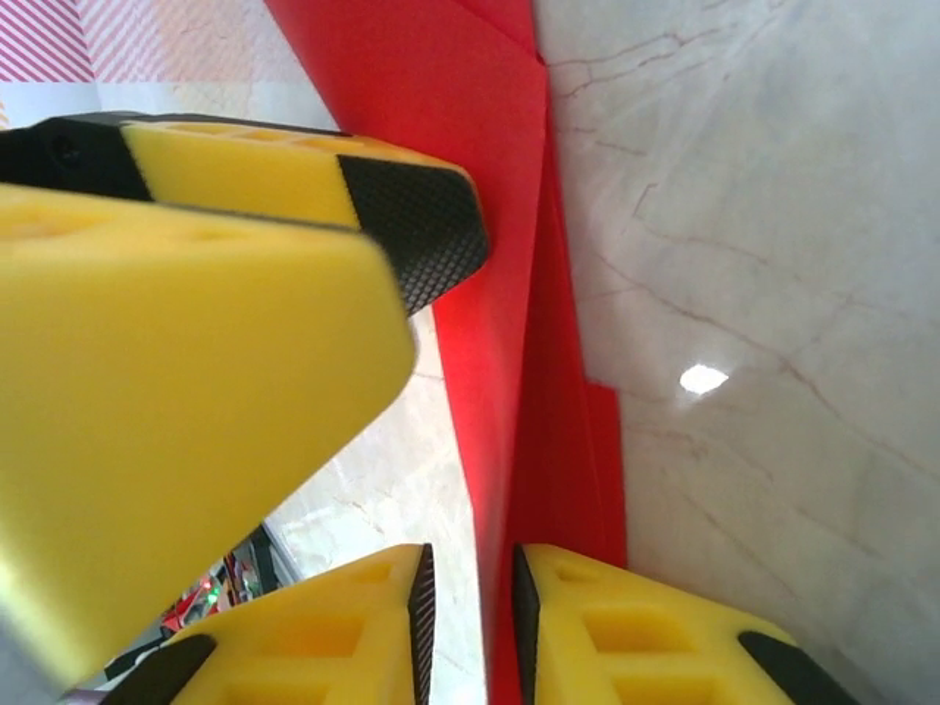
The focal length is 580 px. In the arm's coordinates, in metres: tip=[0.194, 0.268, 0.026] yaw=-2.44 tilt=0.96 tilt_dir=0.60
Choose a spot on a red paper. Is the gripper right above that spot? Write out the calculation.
Red paper: at (442, 80)
Spot straight below the gripper: (519, 548)
Offset right in the picture ≈ -0.025 m
Offset up in the picture ≈ 0.073 m
Picture right, in the arm's axes = (cos(yaw), sin(yaw)) = (cos(-2.44), sin(-2.44)) = (-0.764, -0.645)
Picture up, in the arm's axes = (-sin(yaw), cos(yaw)) = (0.645, -0.764)
Move = offset right × picture right + offset up × picture up = -0.025 × (-0.764, -0.645) + 0.073 × (0.645, -0.764) = (0.066, -0.040) m
Target = tip + move = (0.194, 0.268) + (0.066, -0.040) = (0.260, 0.228) m
Length of the move = √(0.066² + (-0.040)²) = 0.077 m
Lined up (within 0.02 m)? 0.077 ≥ 0.02, so no
